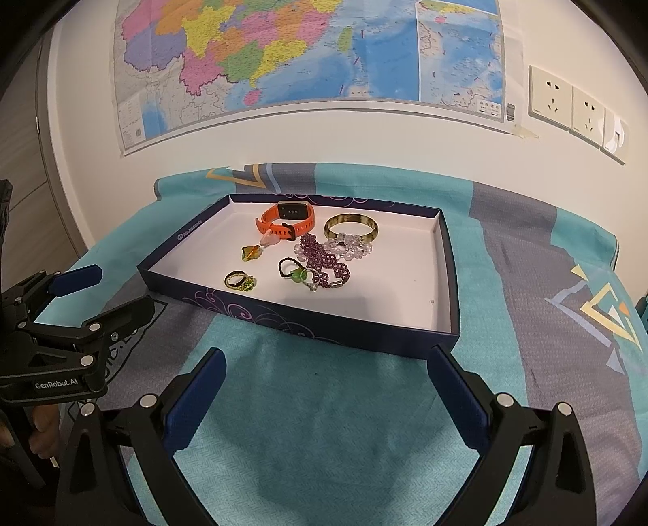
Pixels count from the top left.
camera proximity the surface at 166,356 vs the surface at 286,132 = the surface at 166,356
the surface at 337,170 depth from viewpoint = 36.9 centimeters
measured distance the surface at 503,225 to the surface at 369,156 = 24.5 centimeters
